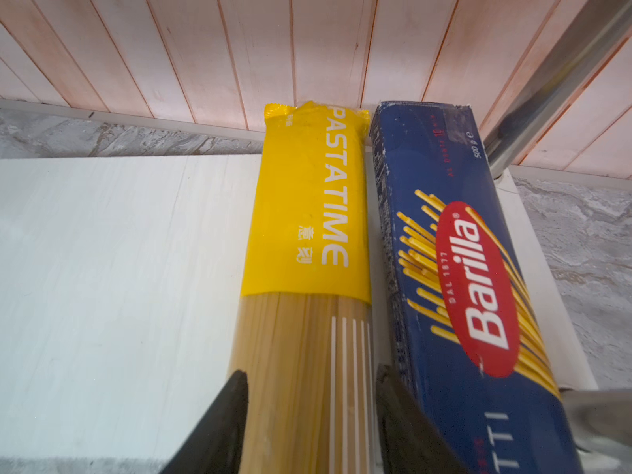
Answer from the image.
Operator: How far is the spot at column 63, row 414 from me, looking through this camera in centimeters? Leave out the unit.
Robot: 14.5
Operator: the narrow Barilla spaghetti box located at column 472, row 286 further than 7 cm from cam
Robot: yes
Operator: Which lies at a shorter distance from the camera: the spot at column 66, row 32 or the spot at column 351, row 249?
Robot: spot at column 351, row 249
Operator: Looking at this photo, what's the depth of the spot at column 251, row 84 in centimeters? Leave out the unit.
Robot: 30.6
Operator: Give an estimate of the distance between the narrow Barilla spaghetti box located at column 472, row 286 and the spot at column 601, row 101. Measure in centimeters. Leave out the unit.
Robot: 27.3
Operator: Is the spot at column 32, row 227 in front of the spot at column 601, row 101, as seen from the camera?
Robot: yes
